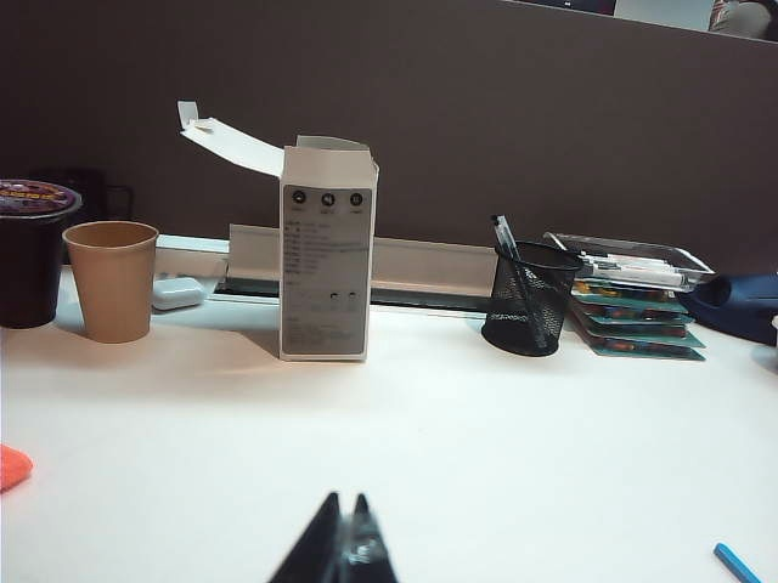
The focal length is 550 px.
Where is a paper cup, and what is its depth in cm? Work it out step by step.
Position in the image: (111, 279)
Endpoints: (110, 221), (110, 343)
Size in pixels = 343 − 221 = 122 px
True size ≈ 11.0 cm
Distance from the camera = focal length × true size ÷ size in pixels = 550 × 11.0 ÷ 122 = 49.6 cm
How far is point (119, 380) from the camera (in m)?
0.442
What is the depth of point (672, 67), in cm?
67.9
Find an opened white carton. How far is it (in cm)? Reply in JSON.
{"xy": [325, 252], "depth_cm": 46.4}
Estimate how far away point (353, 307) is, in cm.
49.1
